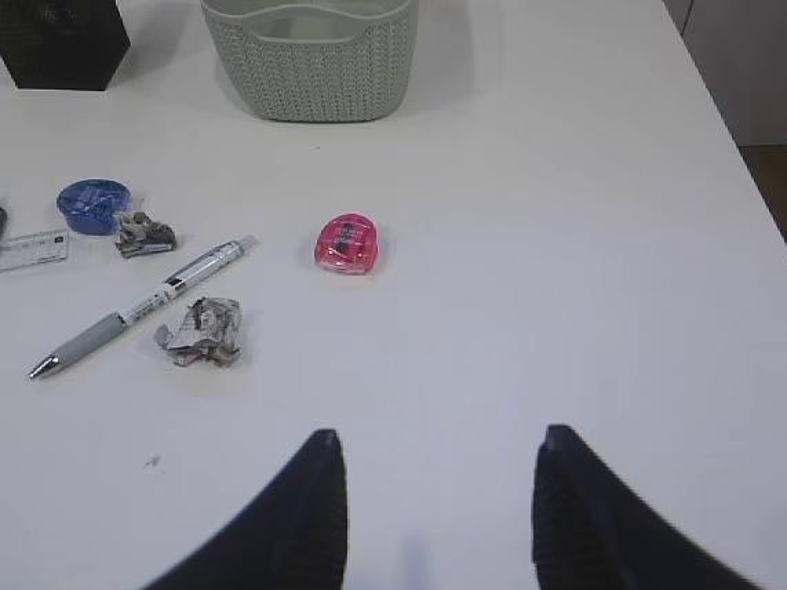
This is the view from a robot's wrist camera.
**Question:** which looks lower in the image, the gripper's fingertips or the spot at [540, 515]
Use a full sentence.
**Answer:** In the image, the spot at [540, 515] appears lower than the gripper's fingertips.

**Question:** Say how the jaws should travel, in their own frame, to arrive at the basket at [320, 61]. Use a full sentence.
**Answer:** In the tool frame, the basket at [320, 61] is offset from the fingertips by 73 millimeters to the left, 32 millimeters up and 404 millimeters forward.

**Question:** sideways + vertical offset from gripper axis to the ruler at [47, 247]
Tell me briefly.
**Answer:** It's 240 millimeters to the left and 71 millimeters down.

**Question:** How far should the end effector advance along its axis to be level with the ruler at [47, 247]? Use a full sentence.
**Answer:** Only counting the approach direction, the ruler at [47, 247] is forward of the fingertip plane by 314 millimeters.

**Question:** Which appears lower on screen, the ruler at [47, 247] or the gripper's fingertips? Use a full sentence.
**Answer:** In the shot, the gripper's fingertips appear lower than the ruler at [47, 247].

